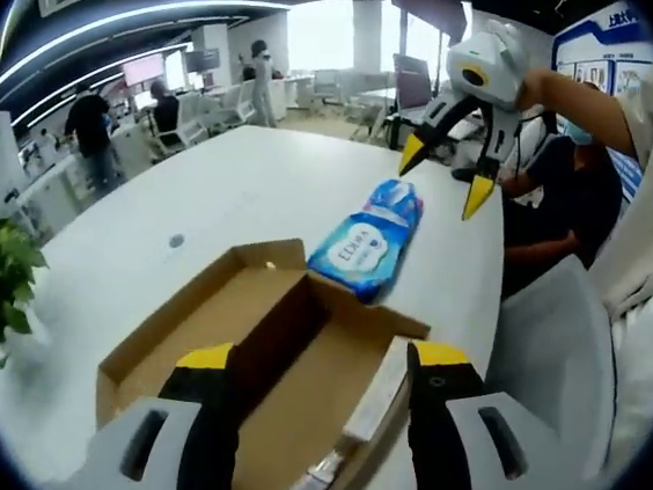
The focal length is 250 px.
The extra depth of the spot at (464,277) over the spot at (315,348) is eighty-two millimetres.
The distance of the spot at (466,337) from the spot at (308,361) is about two hundred twenty-five millimetres.
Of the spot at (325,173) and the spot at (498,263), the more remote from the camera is the spot at (325,173).
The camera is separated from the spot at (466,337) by two hundred ninety-six millimetres.
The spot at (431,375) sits eighty millimetres from the camera.
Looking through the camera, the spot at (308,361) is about two hundred eighty-two millimetres away.
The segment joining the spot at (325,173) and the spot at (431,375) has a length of six hundred thirty-one millimetres.
